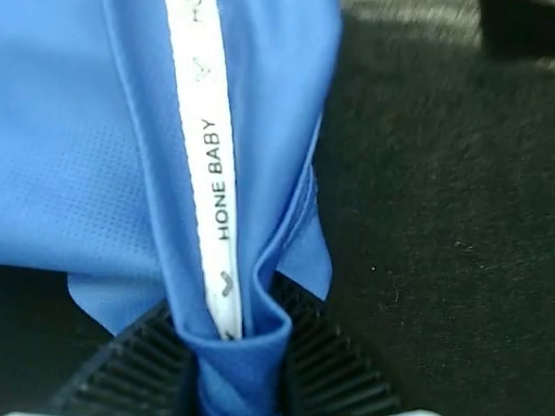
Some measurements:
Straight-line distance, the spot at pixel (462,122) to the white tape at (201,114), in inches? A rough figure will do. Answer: They're about 4 inches apart.
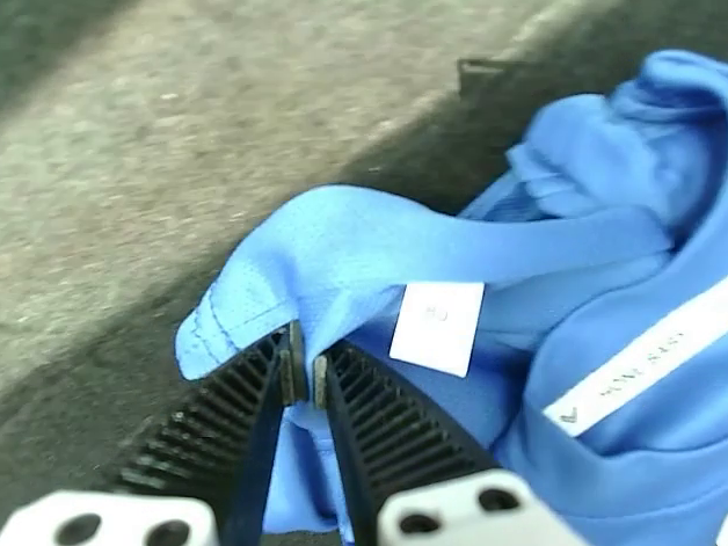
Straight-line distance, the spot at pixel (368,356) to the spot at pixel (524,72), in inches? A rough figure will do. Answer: They're about 3 inches apart.
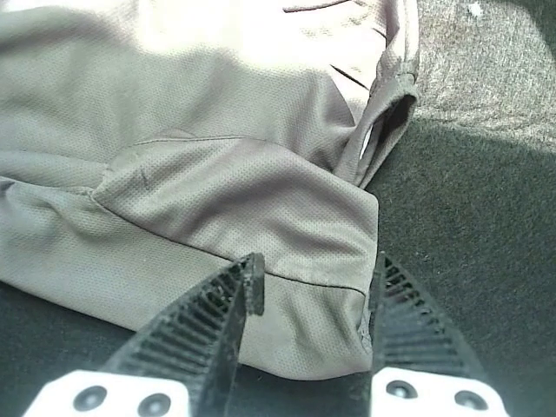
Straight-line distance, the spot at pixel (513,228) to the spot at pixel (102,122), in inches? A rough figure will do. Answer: They're about 9 inches apart.
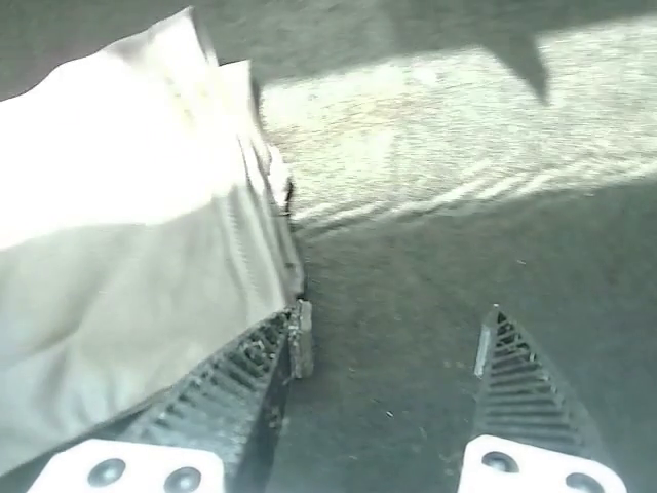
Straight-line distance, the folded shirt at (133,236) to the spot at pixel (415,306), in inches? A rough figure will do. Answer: They're about 6 inches apart.
